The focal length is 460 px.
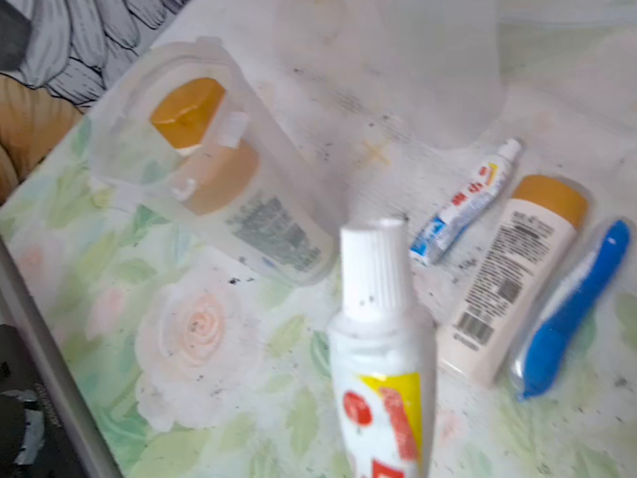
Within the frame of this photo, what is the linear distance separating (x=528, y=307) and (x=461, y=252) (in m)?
0.058

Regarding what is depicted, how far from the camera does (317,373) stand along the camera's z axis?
28.5cm

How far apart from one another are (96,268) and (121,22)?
0.302 meters

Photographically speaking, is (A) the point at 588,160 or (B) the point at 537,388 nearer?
(B) the point at 537,388

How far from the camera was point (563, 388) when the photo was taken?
0.718 feet

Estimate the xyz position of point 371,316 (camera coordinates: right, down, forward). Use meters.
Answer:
(0.009, 0.011, 0.070)

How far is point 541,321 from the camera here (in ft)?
0.728

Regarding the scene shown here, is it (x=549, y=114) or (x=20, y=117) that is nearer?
(x=549, y=114)

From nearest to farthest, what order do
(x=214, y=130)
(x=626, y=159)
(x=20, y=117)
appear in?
(x=214, y=130)
(x=626, y=159)
(x=20, y=117)

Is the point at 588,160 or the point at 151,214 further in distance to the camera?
the point at 151,214

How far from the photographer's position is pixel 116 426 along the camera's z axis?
34.0cm

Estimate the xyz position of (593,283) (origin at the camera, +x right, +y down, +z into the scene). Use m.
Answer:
(0.145, 0.022, 0.219)

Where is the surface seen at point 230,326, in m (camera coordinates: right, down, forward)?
(-0.058, 0.057, 0.328)

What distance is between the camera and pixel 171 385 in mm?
332

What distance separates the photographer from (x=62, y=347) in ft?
1.284

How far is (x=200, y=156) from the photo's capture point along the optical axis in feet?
0.681

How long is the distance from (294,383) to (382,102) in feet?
0.643

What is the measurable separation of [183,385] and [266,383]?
65 mm

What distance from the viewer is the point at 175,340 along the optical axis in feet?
1.130

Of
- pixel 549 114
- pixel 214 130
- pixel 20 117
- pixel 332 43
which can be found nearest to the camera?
pixel 214 130

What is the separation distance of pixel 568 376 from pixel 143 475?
0.271 metres

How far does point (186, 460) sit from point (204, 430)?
2.0 centimetres

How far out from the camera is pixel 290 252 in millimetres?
273
